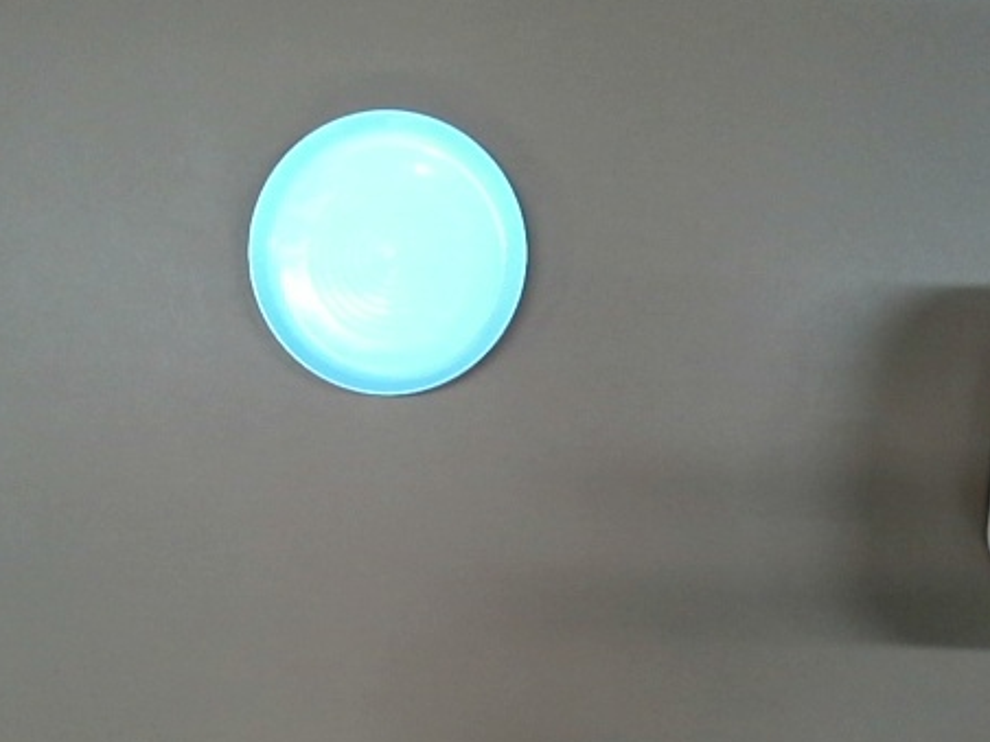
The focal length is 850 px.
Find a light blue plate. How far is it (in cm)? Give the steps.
Position in the image: (390, 250)
Edges: (388, 110), (388, 395)
Apparent size = 395 − 110 = 285 px
Physical size ≈ 18.5 cm
Depth = focal length × physical size / apparent size = 850 × 18.5 / 285 = 55.2 cm
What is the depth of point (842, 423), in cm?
59.3
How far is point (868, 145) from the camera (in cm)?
56.7
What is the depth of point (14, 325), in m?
0.587
